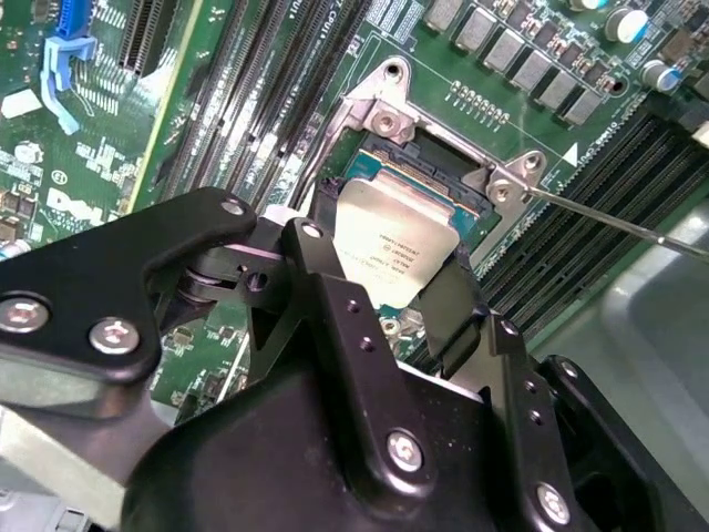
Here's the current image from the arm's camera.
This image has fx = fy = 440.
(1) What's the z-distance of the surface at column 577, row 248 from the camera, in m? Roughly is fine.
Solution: about 0.17 metres
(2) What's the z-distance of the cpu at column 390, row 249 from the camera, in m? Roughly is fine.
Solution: about 0.15 metres
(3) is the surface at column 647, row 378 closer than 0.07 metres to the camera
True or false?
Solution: false
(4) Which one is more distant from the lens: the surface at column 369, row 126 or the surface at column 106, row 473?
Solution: the surface at column 369, row 126
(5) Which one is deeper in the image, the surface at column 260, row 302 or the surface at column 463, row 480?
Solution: the surface at column 260, row 302
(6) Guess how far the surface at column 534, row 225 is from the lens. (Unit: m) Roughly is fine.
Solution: about 0.16 metres
